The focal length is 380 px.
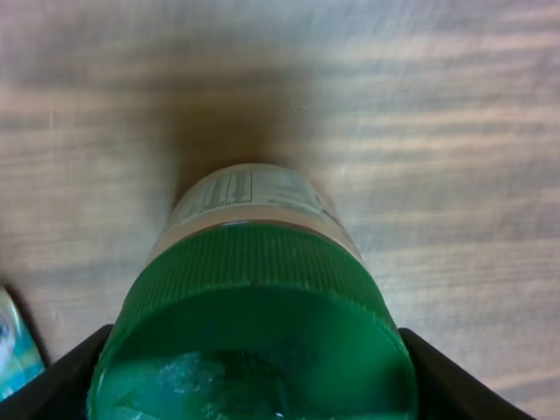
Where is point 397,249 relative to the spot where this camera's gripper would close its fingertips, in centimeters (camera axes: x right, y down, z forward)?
(5.2, -1.8, 6.4)

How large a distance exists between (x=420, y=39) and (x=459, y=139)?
0.131 feet

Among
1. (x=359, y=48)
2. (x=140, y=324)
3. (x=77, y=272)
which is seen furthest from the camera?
(x=77, y=272)

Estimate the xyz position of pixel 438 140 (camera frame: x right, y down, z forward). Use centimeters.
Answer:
(5.9, -2.6, 14.4)

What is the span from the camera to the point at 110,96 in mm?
130

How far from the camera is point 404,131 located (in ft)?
0.46

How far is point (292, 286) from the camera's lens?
0.07m

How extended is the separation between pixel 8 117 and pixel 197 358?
0.12 metres

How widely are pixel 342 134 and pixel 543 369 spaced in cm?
15.7

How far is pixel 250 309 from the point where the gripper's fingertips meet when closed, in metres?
0.03

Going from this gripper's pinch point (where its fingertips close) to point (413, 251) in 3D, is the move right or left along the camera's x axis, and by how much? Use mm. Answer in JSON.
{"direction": "right", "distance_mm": 59}

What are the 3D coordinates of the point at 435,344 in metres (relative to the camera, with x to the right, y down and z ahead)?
(0.072, 0.063, 0.178)

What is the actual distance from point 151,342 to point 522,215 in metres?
0.15

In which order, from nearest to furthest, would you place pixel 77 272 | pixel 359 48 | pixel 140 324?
pixel 140 324 < pixel 359 48 < pixel 77 272

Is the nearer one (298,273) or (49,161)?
(298,273)

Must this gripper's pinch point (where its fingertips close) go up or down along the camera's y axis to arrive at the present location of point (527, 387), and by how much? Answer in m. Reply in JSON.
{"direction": "down", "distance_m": 0.054}

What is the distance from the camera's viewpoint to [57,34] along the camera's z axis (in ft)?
0.40

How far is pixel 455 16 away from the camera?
129 mm

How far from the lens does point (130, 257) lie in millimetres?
152

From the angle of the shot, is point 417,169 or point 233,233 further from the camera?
point 417,169

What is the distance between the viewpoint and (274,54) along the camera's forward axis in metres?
0.13

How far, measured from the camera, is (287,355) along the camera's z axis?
7.3 centimetres

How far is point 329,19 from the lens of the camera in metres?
0.13

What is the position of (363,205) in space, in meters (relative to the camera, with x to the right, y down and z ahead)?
(0.033, -0.002, 0.151)

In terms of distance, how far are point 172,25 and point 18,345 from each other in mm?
138

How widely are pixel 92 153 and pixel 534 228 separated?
17.9cm

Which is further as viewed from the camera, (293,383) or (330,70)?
(330,70)
